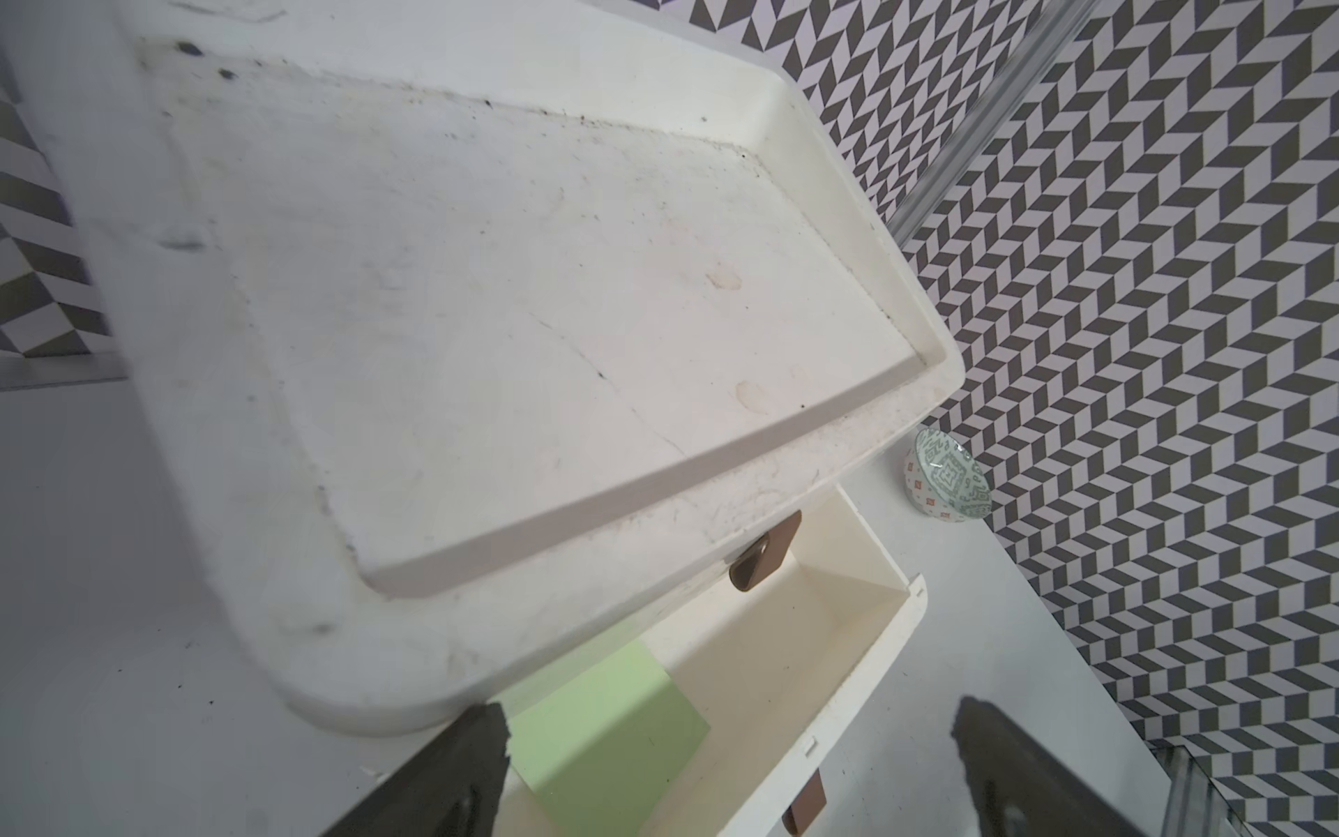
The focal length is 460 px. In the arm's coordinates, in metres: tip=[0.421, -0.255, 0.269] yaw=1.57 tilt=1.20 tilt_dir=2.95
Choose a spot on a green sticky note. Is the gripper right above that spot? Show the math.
Green sticky note: at (609, 731)
Going straight down, the gripper lands at: (555, 795)
Error right in the picture ≈ 0.021 m
Error up in the picture ≈ 0.025 m
Picture right, in the arm's axes = (cos(yaw), sin(yaw)) = (cos(1.57), sin(1.57)) = (0.001, 1.000)
Picture up, in the arm's axes = (-sin(yaw), cos(yaw)) = (-1.000, 0.001)
Move = error right × picture right + error up × picture up = 0.021 × (0.001, 1.000) + 0.025 × (-1.000, 0.001) = (-0.025, 0.021) m
Goal = tip + move = (0.421, -0.255) + (-0.025, 0.021) = (0.396, -0.234) m
Length of the move = √((-0.025)² + 0.021²) = 0.033 m
Lined up (within 0.02 m)? 0.033 ≥ 0.02, so no
